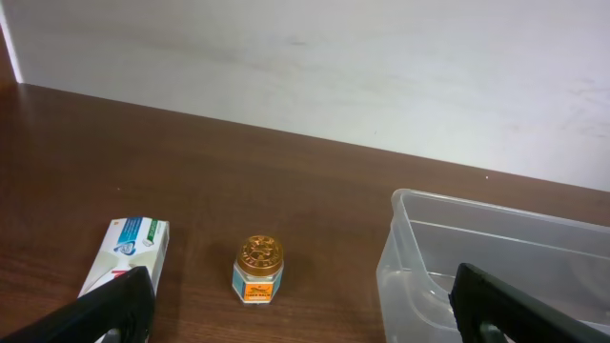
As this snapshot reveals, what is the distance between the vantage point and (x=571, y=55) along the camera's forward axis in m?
0.54

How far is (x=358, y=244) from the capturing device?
14.61 inches

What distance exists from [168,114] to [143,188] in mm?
251

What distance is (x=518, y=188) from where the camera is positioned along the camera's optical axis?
0.59 meters

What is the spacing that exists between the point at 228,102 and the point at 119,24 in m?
0.23

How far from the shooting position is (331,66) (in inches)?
22.08

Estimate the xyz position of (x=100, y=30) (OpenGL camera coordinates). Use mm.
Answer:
(-366, 253, -543)

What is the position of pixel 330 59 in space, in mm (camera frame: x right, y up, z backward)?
(42, 203, -555)

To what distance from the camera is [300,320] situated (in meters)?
0.27

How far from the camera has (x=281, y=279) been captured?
0.998 feet

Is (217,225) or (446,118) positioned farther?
(446,118)

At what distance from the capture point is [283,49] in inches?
21.62

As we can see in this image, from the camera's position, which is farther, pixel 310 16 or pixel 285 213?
pixel 310 16

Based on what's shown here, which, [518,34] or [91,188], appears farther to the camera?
[518,34]

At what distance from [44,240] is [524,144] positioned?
2.543 feet

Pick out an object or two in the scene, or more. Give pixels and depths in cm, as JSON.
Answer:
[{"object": "box", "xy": [129, 252], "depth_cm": 26.2}, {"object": "jar", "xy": [258, 270], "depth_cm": 25.2}]

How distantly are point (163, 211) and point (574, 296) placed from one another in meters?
0.47

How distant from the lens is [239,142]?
21.59 inches
